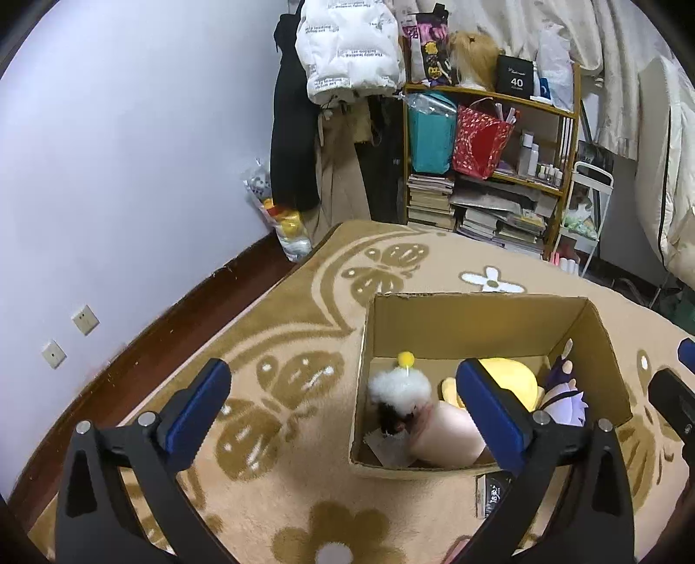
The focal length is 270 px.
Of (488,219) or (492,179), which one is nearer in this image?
(492,179)

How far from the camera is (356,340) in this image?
34.6 centimetres

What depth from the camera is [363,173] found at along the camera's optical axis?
1071mm

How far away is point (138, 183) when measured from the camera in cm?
68.5

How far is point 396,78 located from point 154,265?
109.3 cm

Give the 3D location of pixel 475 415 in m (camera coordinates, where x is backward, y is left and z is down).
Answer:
(-0.085, -0.050, 0.051)

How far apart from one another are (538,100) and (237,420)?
3.976 feet

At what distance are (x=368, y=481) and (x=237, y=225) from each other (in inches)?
45.28

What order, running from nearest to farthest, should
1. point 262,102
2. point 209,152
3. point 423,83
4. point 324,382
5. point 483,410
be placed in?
point 483,410 < point 324,382 < point 423,83 < point 209,152 < point 262,102

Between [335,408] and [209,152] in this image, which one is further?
[209,152]

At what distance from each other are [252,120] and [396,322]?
1121 mm

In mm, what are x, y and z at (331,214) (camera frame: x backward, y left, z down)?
(-1165, 56, -306)

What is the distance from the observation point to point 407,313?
0.244 m

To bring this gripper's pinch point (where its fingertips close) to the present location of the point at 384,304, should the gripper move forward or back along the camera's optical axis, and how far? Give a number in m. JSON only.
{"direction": "forward", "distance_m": 0.108}

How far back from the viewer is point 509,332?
246mm

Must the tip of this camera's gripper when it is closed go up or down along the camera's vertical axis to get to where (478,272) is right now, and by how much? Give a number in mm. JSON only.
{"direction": "up", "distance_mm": 53}

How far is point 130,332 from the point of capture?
80.8 centimetres

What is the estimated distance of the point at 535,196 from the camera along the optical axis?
874 millimetres

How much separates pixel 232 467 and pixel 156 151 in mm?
986

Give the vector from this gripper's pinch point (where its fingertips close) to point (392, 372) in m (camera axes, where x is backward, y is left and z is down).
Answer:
(-0.109, -0.046, 0.049)

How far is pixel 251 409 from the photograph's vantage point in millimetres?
277

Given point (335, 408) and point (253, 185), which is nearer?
point (335, 408)

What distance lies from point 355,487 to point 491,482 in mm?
129

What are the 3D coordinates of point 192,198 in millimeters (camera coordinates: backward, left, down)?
(-896, 594, -335)

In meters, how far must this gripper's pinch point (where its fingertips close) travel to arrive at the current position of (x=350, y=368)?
0.192

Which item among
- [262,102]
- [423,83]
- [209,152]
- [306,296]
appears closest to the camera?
[306,296]

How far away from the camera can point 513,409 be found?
0.068 m
